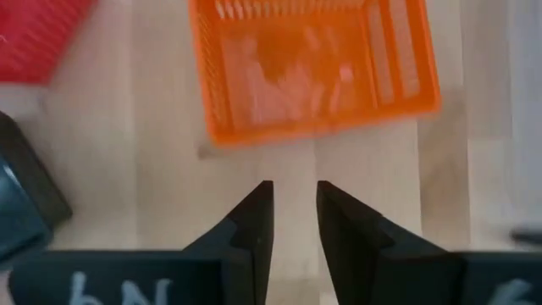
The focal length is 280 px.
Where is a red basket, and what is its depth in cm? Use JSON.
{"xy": [40, 22], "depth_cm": 16.3}
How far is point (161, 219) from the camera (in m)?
0.21
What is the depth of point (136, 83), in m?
0.20
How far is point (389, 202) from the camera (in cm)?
23.0
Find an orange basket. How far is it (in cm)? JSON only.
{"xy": [317, 66], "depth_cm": 22.3}
